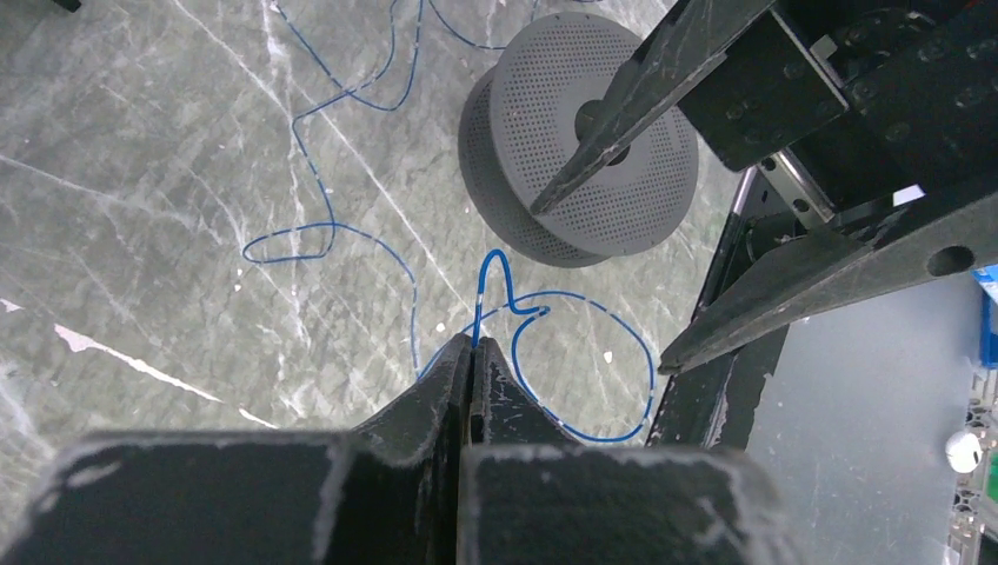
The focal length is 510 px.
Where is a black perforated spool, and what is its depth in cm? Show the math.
Position in the image: (625, 208)
Edges: (511, 44), (634, 252)
Span in pixels = √((634 − 511)² + (252 − 44)²) = 242 px
Actual span ≈ 18.3 cm
Distance = focal length × actual span / span in pixels = 510 × 18.3 / 242 = 38.6 cm
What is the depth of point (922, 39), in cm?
13.0
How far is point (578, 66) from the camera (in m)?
0.397
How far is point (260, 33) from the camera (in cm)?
36.5
